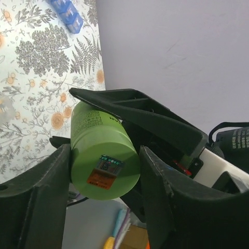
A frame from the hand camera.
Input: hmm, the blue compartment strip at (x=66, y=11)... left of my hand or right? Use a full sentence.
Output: With the gripper as reference, the blue compartment strip at (x=66, y=11) sits to the left.
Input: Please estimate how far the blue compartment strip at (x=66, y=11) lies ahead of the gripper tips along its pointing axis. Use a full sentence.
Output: To be level with the blue compartment strip at (x=66, y=11), the gripper must still advance 14.8 in.
